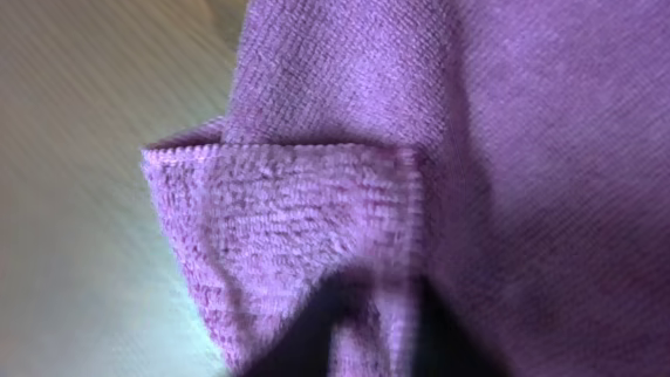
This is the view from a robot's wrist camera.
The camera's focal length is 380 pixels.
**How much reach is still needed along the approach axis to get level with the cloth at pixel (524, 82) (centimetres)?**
2.4 centimetres

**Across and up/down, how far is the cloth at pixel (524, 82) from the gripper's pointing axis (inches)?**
right 1.5 inches; up 2.0 inches

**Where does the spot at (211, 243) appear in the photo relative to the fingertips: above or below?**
above

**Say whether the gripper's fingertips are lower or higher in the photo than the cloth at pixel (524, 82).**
lower

